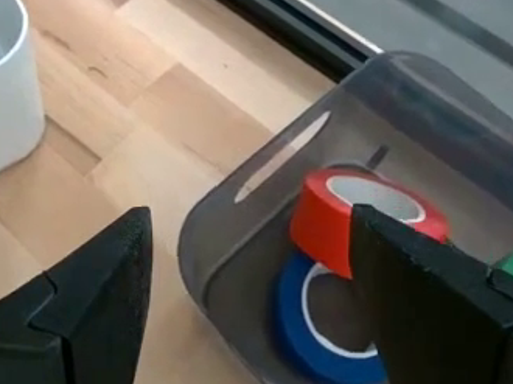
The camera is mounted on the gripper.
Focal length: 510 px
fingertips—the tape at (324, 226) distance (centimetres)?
9.7 centimetres

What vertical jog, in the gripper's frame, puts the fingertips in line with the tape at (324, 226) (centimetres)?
down by 4.2 centimetres

